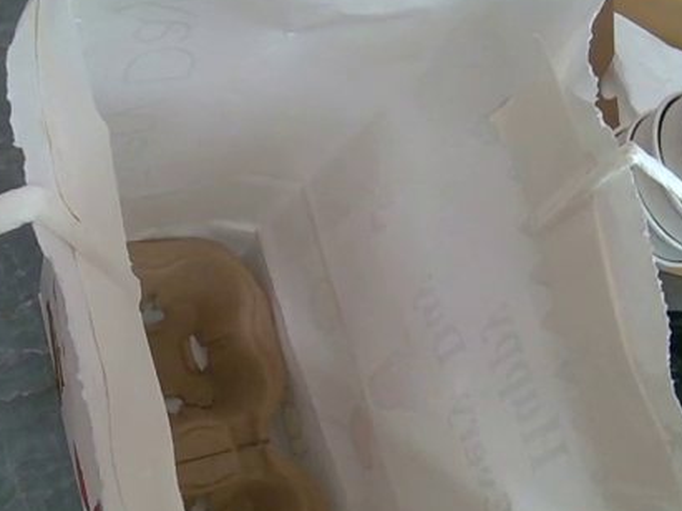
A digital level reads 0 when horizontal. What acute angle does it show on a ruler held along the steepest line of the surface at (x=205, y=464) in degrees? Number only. 7
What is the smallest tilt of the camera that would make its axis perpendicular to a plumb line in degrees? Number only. 57
